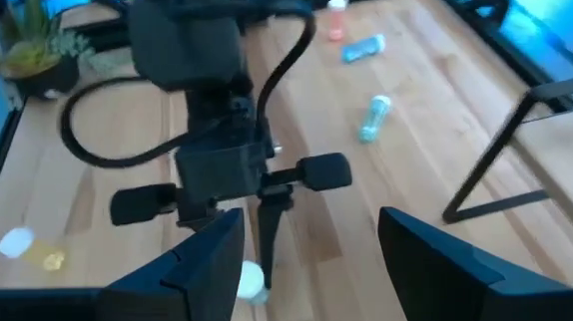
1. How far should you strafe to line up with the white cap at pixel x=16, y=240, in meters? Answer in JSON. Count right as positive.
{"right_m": -0.26}
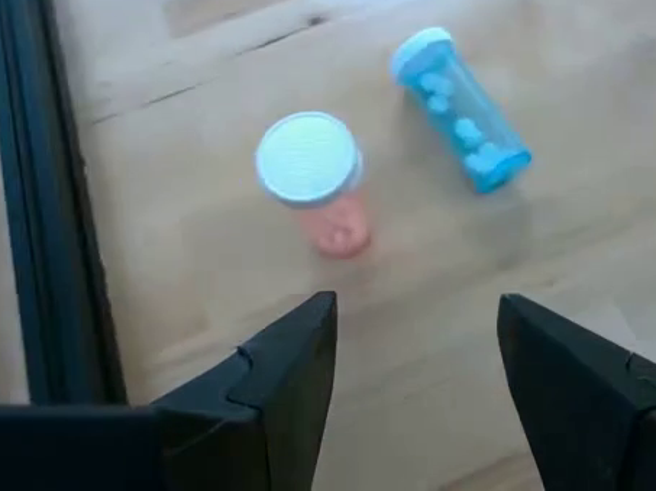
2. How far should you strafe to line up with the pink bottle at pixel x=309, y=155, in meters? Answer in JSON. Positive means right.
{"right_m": -0.03}
